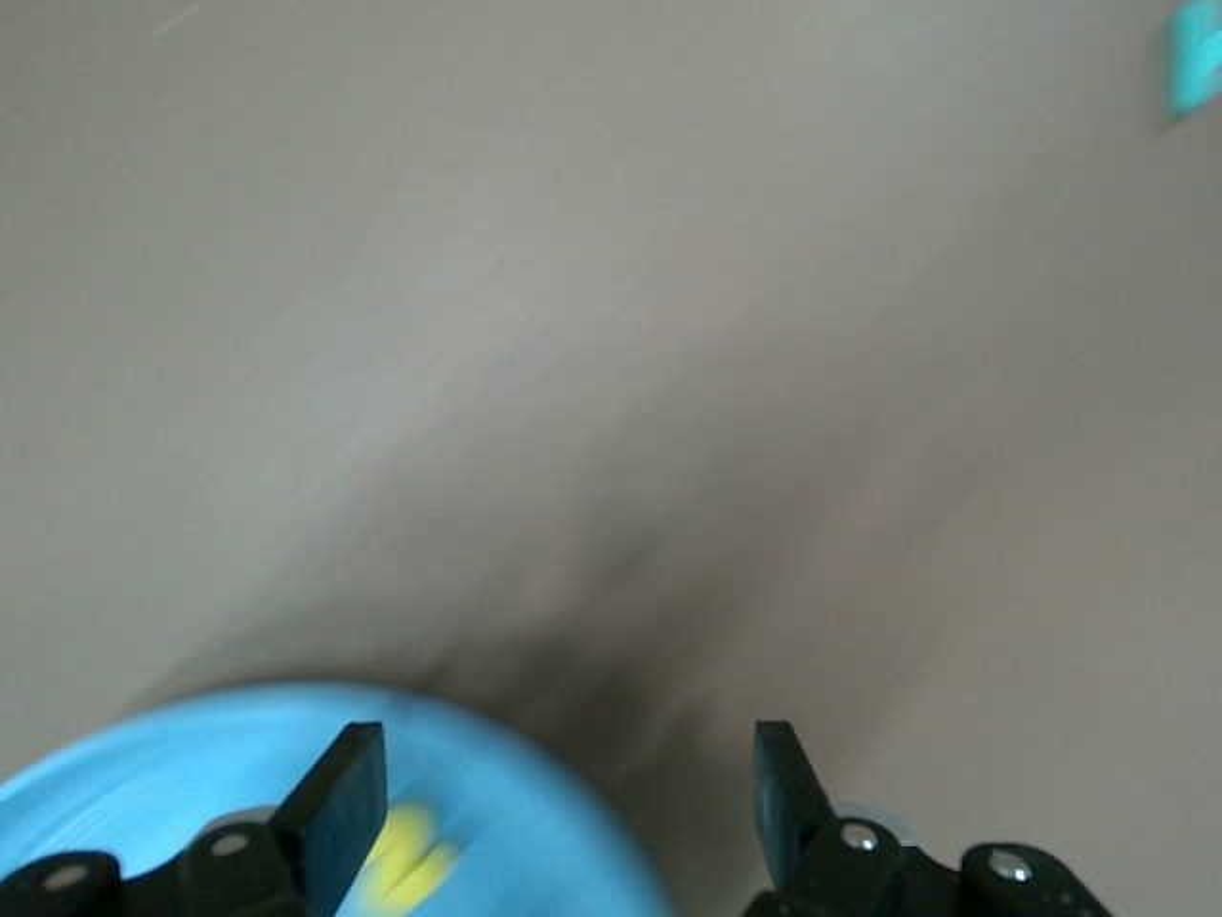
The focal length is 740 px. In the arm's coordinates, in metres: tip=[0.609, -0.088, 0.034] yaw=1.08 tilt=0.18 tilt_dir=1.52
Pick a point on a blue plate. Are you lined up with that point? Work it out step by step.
Blue plate: pixel (134, 791)
Spot straight below the gripper: (555, 689)
Offset right in the picture ≈ -0.103 m
Offset up in the picture ≈ -0.014 m
Picture right, in the arm's axes = (cos(yaw), sin(yaw)) = (cos(1.08), sin(1.08)) = (0.471, 0.882)
Picture up, in the arm's axes = (-sin(yaw), cos(yaw)) = (-0.882, 0.471)
Move = offset right × picture right + offset up × picture up = -0.103 × (0.471, 0.882) + (-0.014) × (-0.882, 0.471) = (-0.036, -0.097) m
Goal = tip + move = (0.609, -0.088) + (-0.036, -0.097) = (0.573, -0.185) m
Length of the move = √((-0.036)² + (-0.097)²) = 0.103 m
Lined up (within 0.02 m)? 0.103 ≥ 0.02, so no
